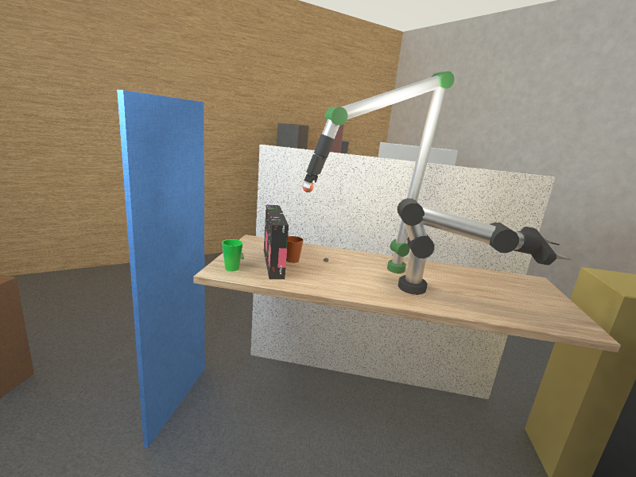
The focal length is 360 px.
the spot at pixel column 270, row 272 camera depth (metres):
1.30
the box @ column 275, row 242 observed depth (metres):
1.27
farther from lens, the spot at pixel column 463, row 188 or the cup @ column 294, row 249:
spot at pixel column 463, row 188
camera proximity the spot at pixel column 510, row 226 vs the spot at pixel column 401, row 99:
spot at pixel column 401, row 99
camera distance difference the spot at pixel column 13, row 440 vs the spot at pixel column 411, row 286 (metres):
0.24
the spot at pixel column 234, row 343 depth from viewpoint (metres):
2.33
